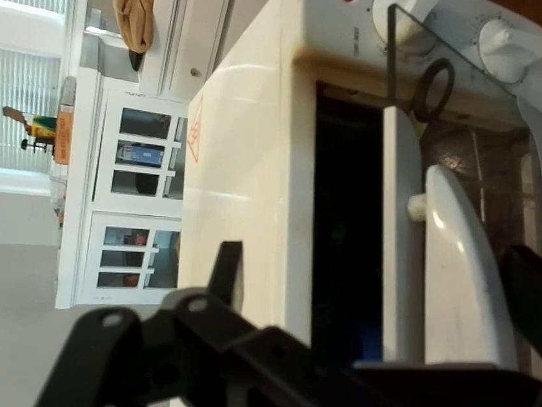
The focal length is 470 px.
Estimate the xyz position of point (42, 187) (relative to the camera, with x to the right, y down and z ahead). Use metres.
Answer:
(-1.121, -0.077, 2.345)

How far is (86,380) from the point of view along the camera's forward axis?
0.290 feet

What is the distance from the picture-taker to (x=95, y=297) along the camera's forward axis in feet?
7.34

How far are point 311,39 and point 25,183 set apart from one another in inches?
94.68

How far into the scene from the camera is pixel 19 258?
2375mm

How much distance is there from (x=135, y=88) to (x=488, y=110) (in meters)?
1.67

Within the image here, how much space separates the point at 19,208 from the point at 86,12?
103.6 centimetres

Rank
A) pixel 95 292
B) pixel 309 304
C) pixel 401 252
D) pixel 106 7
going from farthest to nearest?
pixel 95 292 > pixel 106 7 > pixel 309 304 > pixel 401 252

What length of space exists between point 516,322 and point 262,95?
0.571 ft

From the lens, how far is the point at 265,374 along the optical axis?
84 mm

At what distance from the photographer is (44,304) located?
2182 mm

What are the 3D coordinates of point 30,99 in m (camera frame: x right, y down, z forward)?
(-1.070, -0.461, 2.133)

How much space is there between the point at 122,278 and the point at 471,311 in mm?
2308

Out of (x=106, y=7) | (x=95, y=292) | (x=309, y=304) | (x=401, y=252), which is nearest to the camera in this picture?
(x=401, y=252)

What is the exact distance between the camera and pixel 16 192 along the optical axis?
2309 millimetres

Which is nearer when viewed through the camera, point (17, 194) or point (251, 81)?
point (251, 81)

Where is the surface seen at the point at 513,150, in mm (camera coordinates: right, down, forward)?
(160, -35, 311)

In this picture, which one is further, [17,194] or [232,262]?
[17,194]

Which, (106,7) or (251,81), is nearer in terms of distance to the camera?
(251,81)

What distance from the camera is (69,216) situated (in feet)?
6.35

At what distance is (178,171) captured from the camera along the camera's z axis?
2068 millimetres

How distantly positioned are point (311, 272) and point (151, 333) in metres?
0.12

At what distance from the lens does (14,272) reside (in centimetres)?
228.5
